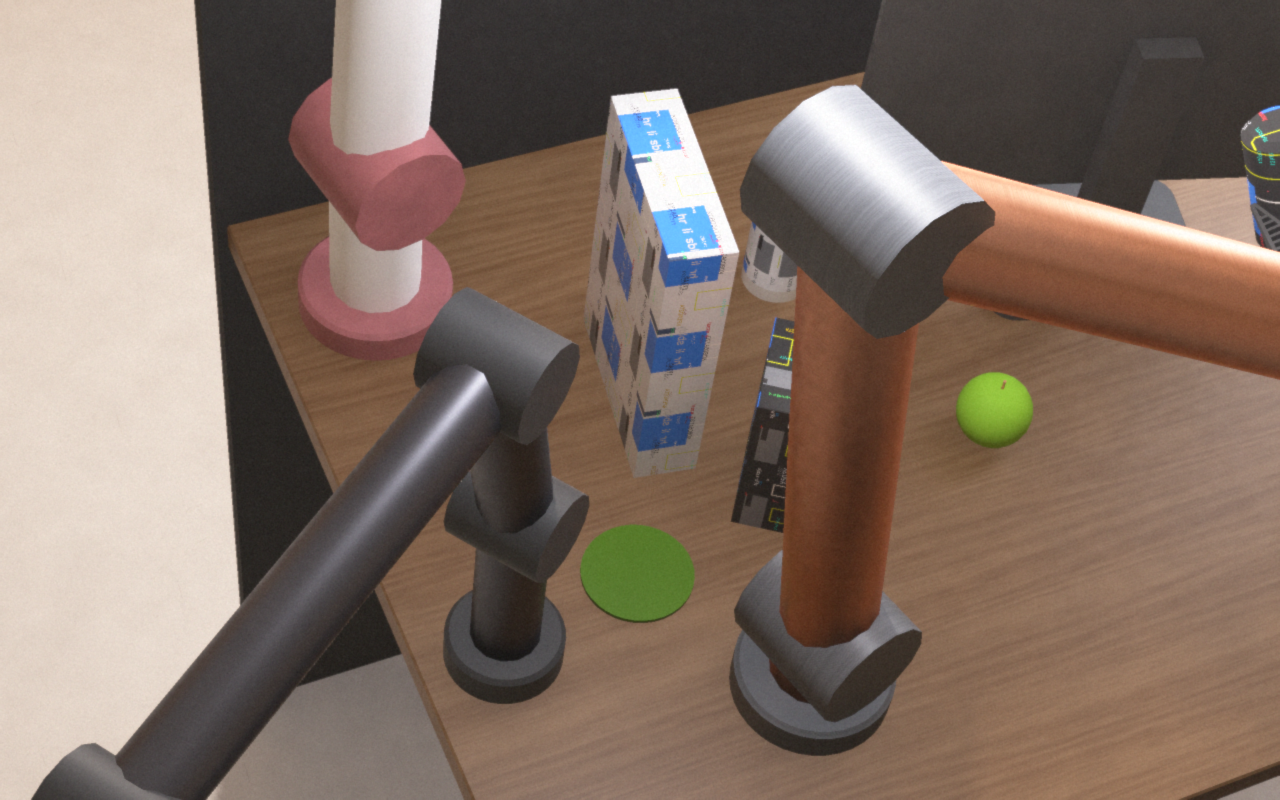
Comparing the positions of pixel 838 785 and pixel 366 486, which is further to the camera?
pixel 838 785

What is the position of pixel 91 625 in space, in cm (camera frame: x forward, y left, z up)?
(275.0, 67.9, -27.9)

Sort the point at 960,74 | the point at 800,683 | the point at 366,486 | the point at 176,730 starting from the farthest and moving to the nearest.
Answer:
the point at 960,74 → the point at 800,683 → the point at 366,486 → the point at 176,730

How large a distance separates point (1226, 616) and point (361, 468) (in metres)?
0.856

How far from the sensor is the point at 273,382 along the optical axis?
88.48 inches

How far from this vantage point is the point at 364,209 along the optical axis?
1801mm

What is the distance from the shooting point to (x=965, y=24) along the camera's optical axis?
1866 millimetres

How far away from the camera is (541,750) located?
1.740 metres

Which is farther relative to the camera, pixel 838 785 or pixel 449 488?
pixel 838 785

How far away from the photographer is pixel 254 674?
129.6 cm

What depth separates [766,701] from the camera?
68.79 inches

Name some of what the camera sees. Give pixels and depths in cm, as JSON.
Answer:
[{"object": "box", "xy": [658, 281], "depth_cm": 173.3}, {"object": "monitor", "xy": [1080, 90], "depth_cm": 194.9}]

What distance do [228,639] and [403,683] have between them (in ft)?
4.769

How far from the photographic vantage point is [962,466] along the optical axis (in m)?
1.956

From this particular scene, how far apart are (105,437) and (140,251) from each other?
1.079 feet

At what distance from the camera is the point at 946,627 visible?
184.9cm

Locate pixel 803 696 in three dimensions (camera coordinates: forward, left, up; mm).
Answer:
(1715, -126, -229)

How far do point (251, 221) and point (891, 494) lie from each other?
78.5 centimetres
